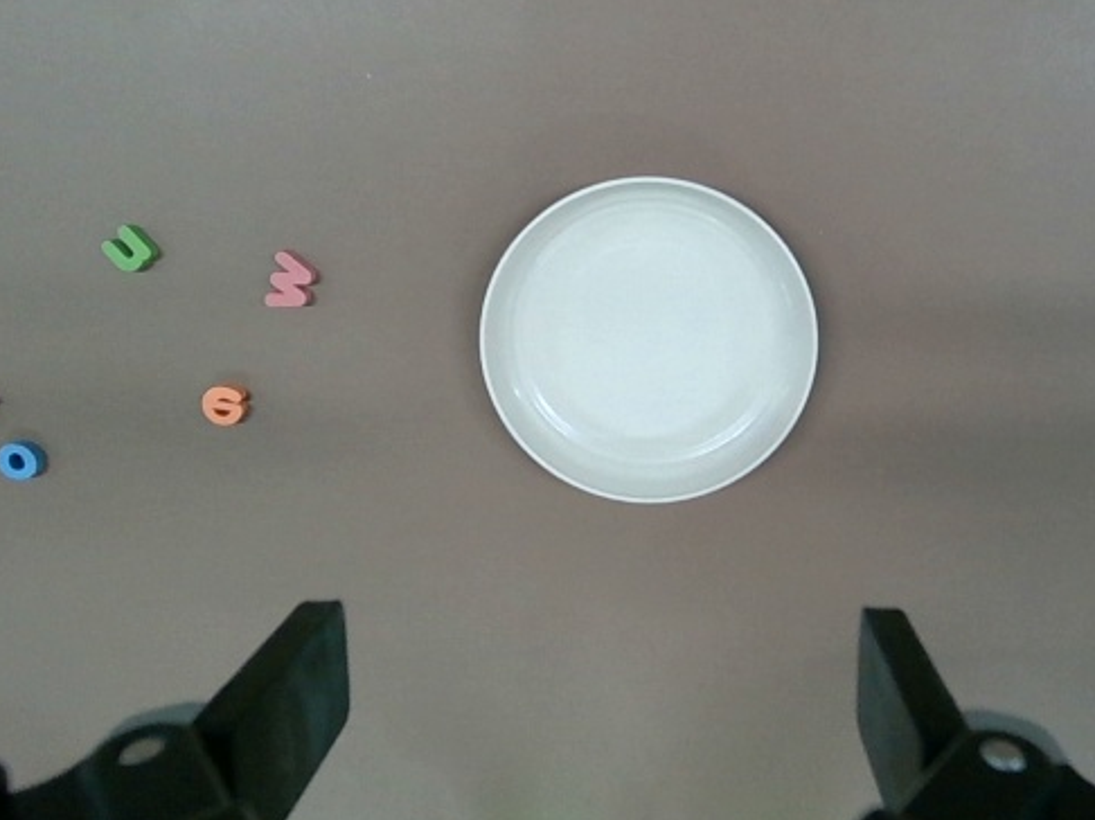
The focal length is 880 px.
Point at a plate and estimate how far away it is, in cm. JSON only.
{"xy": [650, 318], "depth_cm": 52.9}
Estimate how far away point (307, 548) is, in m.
0.573
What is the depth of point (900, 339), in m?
0.533
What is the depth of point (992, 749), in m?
0.105
